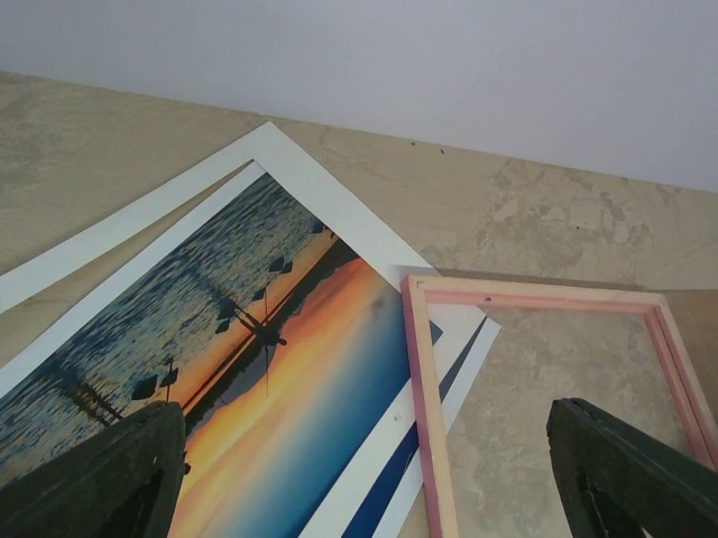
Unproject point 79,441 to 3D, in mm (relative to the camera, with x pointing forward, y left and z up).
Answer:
(293, 190, -115)

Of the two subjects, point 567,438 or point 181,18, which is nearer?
point 567,438

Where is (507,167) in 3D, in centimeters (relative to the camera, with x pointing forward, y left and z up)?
(55.9, -18.8, 13.2)

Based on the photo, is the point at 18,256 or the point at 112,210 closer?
the point at 18,256

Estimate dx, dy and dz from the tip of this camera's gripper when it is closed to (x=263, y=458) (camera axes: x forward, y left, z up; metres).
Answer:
(0.228, 0.074, -0.106)

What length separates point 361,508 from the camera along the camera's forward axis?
329 millimetres

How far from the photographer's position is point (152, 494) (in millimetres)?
83

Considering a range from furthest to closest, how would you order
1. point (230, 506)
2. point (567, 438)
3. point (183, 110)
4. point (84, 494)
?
point (183, 110), point (230, 506), point (567, 438), point (84, 494)

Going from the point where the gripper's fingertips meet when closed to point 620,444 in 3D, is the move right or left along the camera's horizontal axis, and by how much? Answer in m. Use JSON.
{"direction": "right", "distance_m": 0.040}

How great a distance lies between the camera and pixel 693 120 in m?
0.542

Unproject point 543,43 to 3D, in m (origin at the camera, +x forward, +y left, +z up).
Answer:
(0.422, -0.178, 0.221)

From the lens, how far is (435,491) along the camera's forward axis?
0.334 metres

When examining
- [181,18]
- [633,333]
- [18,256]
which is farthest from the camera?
[633,333]

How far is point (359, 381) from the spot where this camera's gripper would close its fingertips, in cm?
28.4

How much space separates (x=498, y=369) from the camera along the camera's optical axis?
42.3 centimetres

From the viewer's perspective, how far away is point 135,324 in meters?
0.336

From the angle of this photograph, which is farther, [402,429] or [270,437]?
[402,429]

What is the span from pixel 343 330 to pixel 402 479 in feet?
0.428

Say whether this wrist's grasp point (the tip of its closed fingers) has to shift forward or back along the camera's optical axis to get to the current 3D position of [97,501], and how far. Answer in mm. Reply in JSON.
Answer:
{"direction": "back", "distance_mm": 30}

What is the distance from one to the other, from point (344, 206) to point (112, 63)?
25.1 centimetres

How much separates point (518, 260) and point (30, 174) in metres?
0.477

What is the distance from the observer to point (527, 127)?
1.725 ft

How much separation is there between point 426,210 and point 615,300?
9.43 inches

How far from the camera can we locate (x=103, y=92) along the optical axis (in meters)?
0.418

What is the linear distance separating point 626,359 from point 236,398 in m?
0.416

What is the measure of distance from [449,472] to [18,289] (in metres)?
0.354

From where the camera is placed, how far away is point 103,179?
1.245ft
